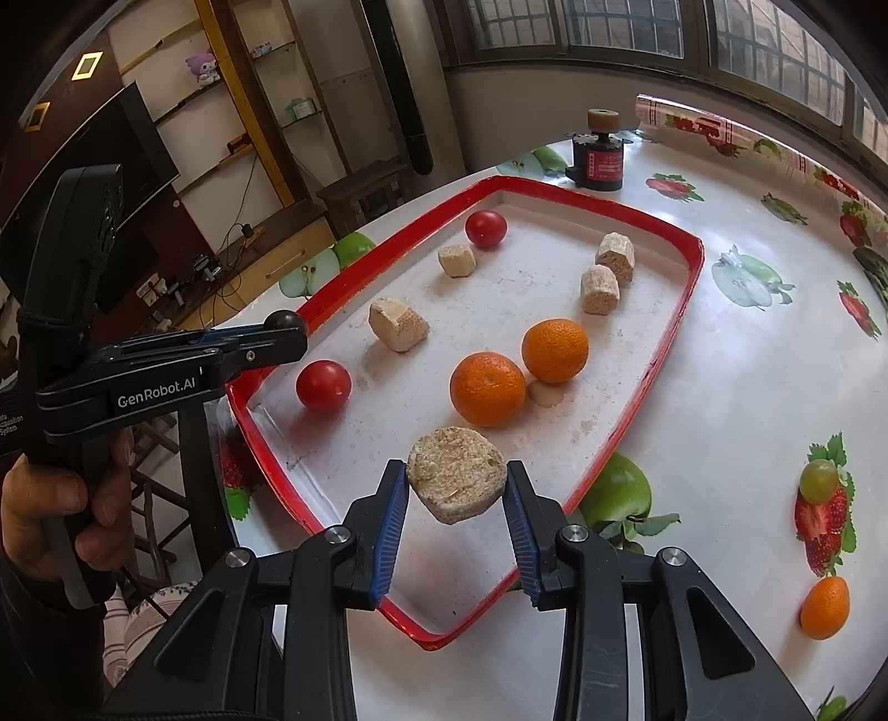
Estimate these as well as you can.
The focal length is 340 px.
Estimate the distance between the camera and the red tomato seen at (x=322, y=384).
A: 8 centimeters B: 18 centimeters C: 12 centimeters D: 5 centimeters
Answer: B
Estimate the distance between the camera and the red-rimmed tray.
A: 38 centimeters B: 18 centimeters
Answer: B
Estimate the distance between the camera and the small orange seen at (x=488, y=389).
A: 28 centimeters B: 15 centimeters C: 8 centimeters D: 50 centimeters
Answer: B
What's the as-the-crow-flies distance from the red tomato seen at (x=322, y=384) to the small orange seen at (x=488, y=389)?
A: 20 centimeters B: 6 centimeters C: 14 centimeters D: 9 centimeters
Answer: D
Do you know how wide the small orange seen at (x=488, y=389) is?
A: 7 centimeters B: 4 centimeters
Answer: B
